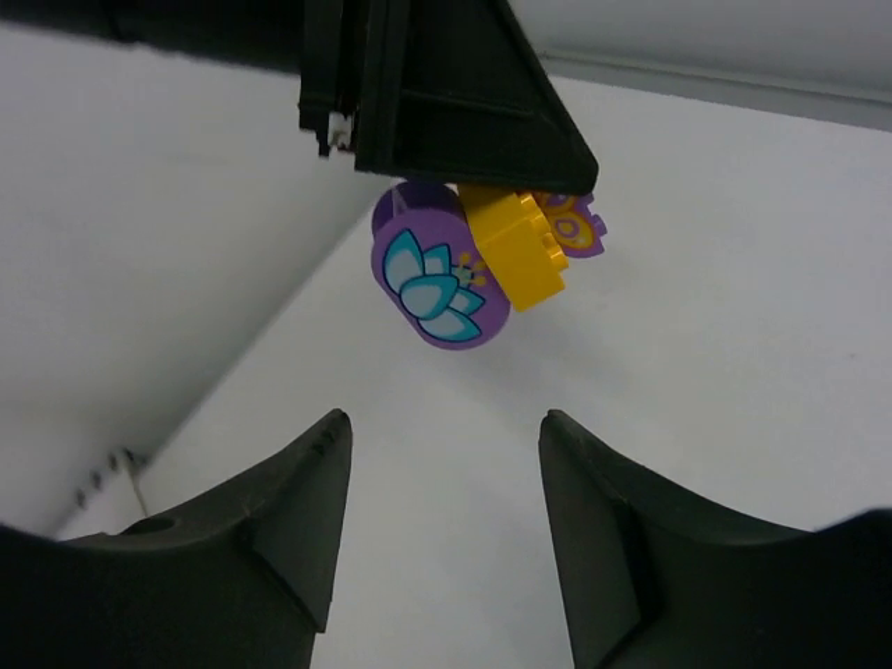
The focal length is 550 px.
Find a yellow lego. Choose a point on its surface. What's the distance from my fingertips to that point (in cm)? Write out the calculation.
Where the fingertips would meet: pixel (445, 424), depth ~ 14.9 cm
Yellow lego: pixel (516, 243), depth ~ 17.8 cm
Ahead = object depth - fingertip depth = 17.8 - 14.9 = 2.9 cm
Right of the fingertips ~ 2.3 cm
Down from the fingertips ~ -5.4 cm
Straight-line distance = sqrt(ahead**2 + right**2 + down**2) = sqrt(2.9**2 + 2.3**2 + (-5.4)**2) = 6.5 cm
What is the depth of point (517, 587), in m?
0.388
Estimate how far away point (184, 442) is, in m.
0.660
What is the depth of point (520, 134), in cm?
18.1
